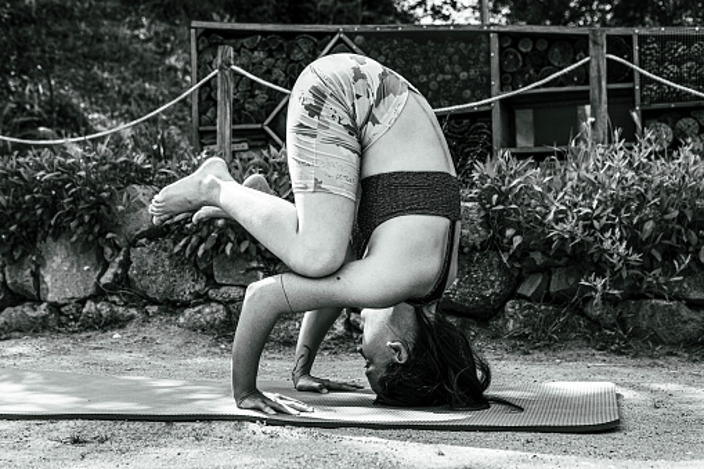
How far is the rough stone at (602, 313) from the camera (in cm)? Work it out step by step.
Endpoints: (583, 311), (617, 311)
Physical span ~ 19.6 cm
Apparent span = 617 - 583 = 34 px
Focal length ~ 970 px
Distance from the camera = focal length * physical span / apparent span = 970 * 19.6 / 34 = 559.2 cm
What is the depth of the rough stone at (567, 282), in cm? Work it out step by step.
Endpoints: (565, 267), (565, 301)
Physical span ~ 19.7 cm
Apparent span = 301 - 267 = 34 px
Distance from the camera = focal length * physical span / apparent span = 970 * 19.7 / 34 = 562.0 cm
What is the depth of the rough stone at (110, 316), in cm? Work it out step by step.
Endpoints: (79, 315), (141, 315)
Physical span ~ 39.1 cm
Apparent span = 141 - 79 = 62 px
Distance from the camera = focal length * physical span / apparent span = 970 * 39.1 / 62 = 611.7 cm
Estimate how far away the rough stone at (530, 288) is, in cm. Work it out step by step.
Endpoints: (517, 288), (547, 288)
Physical span ~ 17.9 cm
Apparent span = 547 - 517 = 30 px
Distance from the camera = focal length * physical span / apparent span = 970 * 17.9 / 30 = 578.8 cm
